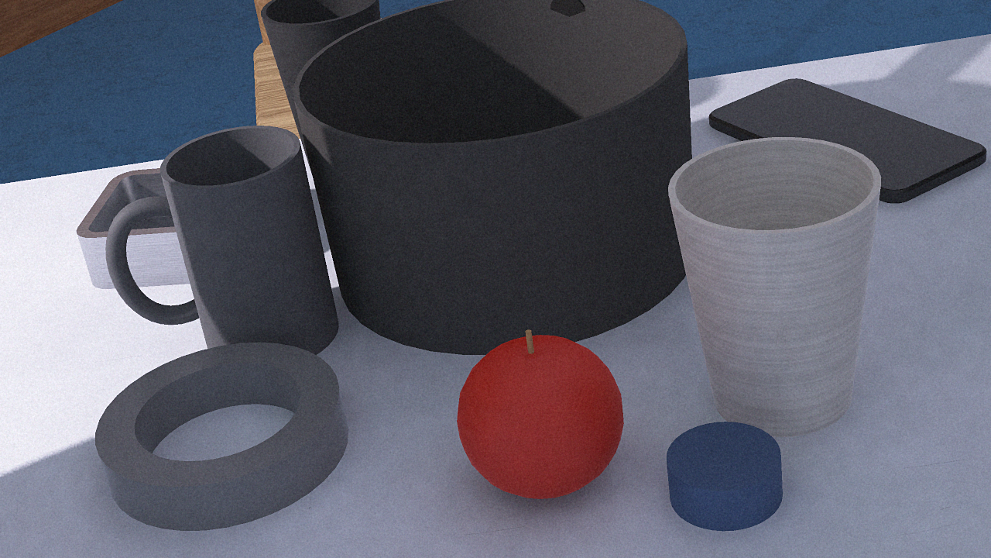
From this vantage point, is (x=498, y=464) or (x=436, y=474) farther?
(x=436, y=474)

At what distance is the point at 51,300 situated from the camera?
2.768ft

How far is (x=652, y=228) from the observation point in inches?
28.89

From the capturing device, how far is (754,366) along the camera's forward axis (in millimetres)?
630

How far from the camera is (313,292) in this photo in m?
0.746

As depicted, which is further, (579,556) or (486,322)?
(486,322)

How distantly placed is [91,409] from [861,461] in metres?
0.369

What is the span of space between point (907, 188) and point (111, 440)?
43.4cm

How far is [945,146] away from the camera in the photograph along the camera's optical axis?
2.776ft

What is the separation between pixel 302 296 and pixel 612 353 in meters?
0.154

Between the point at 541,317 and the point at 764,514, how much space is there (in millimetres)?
168

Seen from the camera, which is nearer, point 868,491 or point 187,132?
point 868,491

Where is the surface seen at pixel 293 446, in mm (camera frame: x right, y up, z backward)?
(-87, -72, -649)

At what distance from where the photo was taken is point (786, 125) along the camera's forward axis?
895mm

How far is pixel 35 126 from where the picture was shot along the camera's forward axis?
10.768 feet

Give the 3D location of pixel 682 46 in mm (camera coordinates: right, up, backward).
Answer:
(92, 115, -742)

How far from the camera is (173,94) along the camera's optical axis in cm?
333.9
